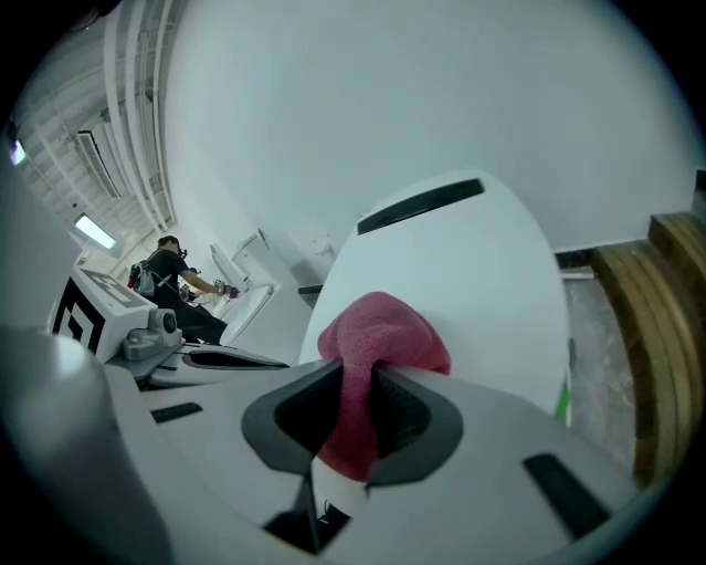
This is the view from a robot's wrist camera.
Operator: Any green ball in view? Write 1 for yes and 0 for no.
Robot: 0
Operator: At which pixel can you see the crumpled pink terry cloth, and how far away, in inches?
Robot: (382, 331), 4.1 inches
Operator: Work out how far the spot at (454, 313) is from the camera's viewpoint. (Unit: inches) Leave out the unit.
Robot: 6.5
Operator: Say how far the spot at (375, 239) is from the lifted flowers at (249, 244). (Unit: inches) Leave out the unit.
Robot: Not visible
